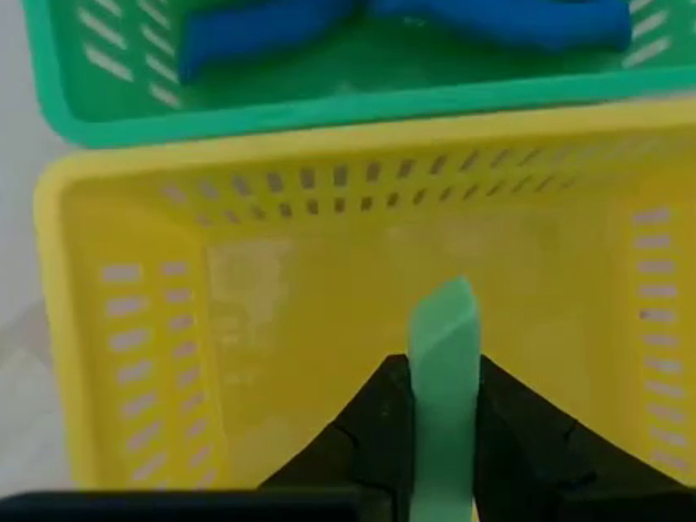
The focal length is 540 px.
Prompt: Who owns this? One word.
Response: Unknown

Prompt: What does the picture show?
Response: A dark gripper holds a light green stick-like object over a yellow plastic basket, beside a green basket with blue objects in it.

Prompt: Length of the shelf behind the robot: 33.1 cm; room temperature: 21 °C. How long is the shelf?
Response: 33.1 cm

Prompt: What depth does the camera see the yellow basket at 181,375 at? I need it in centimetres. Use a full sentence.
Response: In camera coordinates, the yellow basket at 181,375 has a depth of 14.0 cm.

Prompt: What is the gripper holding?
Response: A light green stick-like object

